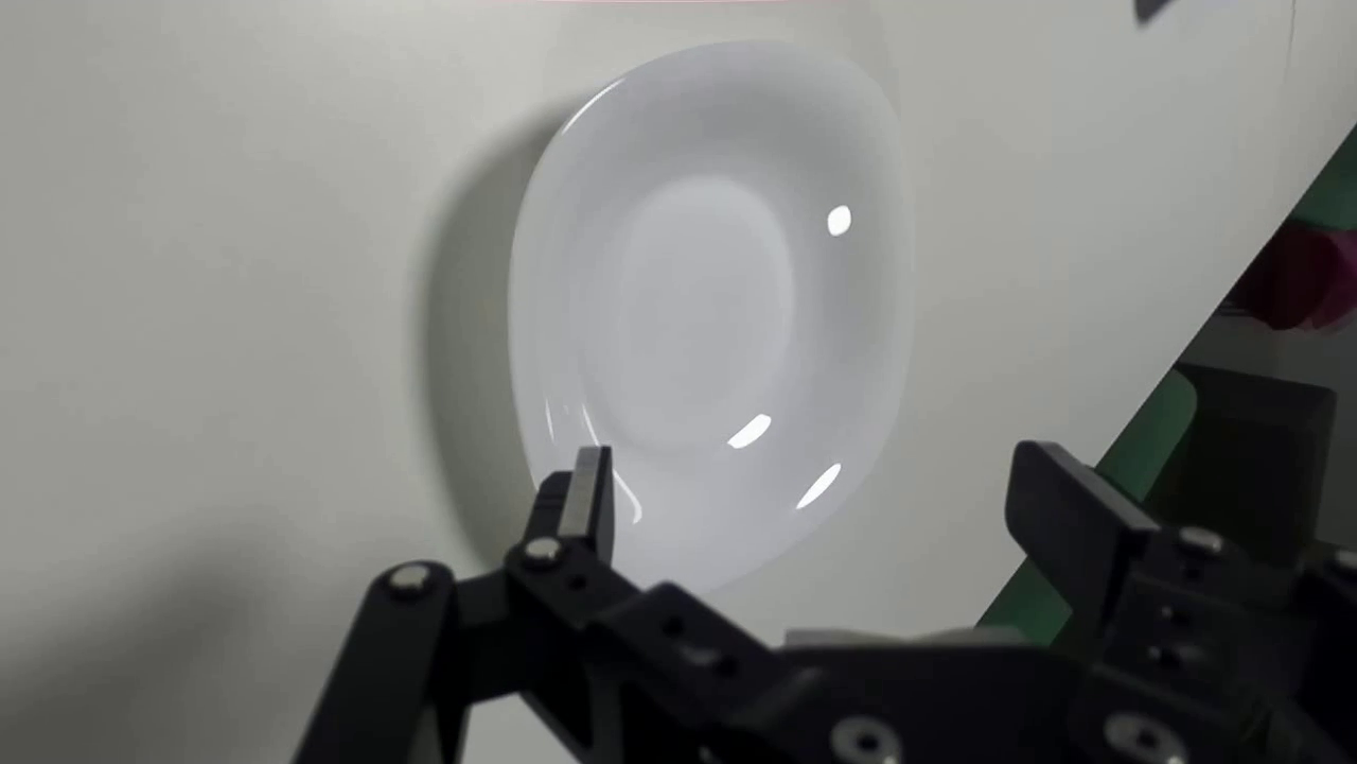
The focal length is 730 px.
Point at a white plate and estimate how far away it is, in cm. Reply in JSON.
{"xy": [714, 266], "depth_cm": 31.0}
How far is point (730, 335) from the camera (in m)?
0.326
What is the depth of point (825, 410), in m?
0.352
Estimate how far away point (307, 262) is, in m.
0.214
